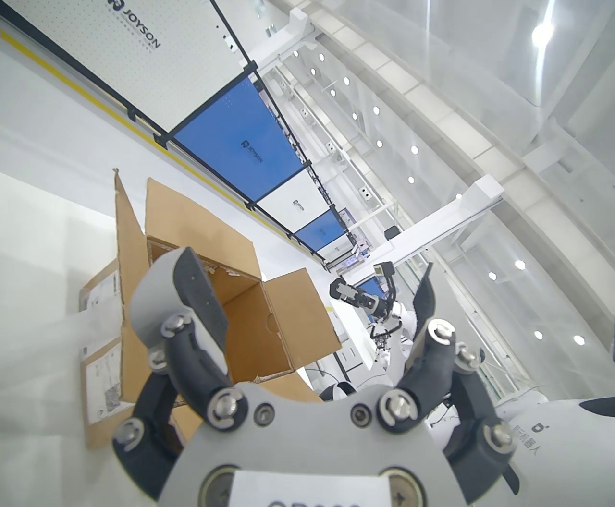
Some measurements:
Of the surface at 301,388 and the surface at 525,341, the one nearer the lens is the surface at 301,388.
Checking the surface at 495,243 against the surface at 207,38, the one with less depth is the surface at 207,38.
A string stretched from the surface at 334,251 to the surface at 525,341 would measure 5.3 meters.
